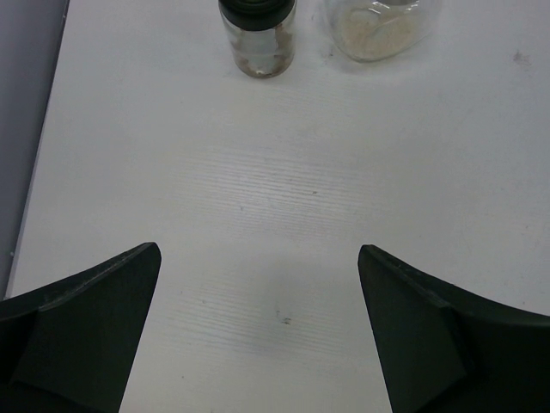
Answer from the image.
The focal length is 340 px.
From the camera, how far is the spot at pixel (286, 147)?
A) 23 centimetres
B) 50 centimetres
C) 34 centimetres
C) 34 centimetres
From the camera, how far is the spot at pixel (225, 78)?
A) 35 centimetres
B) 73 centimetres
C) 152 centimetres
A) 35 centimetres
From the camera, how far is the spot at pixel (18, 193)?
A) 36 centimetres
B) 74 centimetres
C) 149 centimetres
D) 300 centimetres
A) 36 centimetres
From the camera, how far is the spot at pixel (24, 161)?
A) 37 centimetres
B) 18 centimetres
A) 37 centimetres
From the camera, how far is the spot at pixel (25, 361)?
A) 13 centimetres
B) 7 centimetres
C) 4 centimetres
B) 7 centimetres
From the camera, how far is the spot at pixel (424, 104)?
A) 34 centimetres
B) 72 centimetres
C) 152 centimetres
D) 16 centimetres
A) 34 centimetres
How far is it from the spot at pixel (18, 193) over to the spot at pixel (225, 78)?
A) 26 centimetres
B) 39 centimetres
A) 26 centimetres
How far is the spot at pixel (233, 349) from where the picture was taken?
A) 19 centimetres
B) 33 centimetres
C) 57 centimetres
B) 33 centimetres
